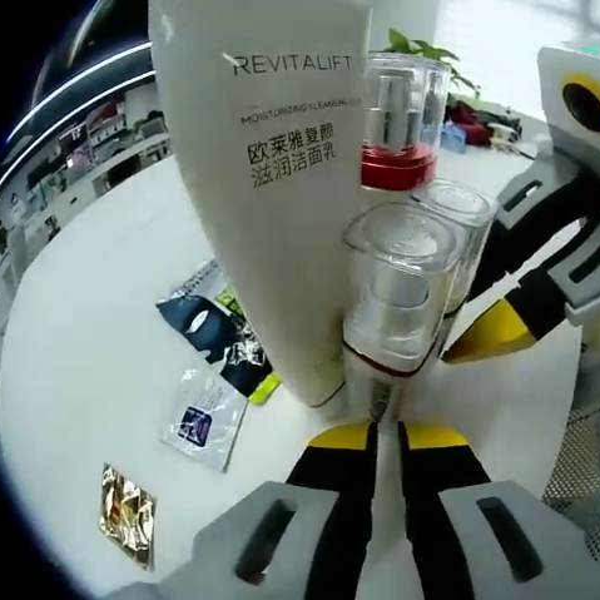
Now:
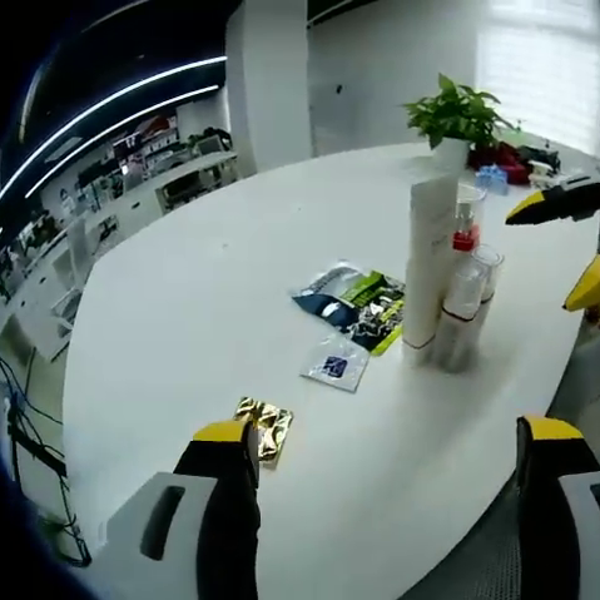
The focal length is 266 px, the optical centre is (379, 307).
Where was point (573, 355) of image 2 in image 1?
[580, 370]
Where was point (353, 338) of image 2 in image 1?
[225, 372]
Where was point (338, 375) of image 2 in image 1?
[201, 441]
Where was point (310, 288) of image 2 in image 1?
[182, 287]
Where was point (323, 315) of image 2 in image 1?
[189, 331]
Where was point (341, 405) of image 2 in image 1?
[210, 491]
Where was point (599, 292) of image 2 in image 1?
moved
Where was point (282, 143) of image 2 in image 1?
hidden
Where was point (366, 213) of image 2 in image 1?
hidden
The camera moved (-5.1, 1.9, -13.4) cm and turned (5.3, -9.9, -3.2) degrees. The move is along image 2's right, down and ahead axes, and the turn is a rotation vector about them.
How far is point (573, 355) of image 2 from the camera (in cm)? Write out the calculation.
In image 1: (580, 370)
Lens distortion: too large to triangulate
Estimated depth ≈ 27.5 cm
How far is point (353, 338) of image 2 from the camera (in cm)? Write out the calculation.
In image 1: (225, 372)
Lens distortion: too large to triangulate
Estimated depth ≈ 30.1 cm
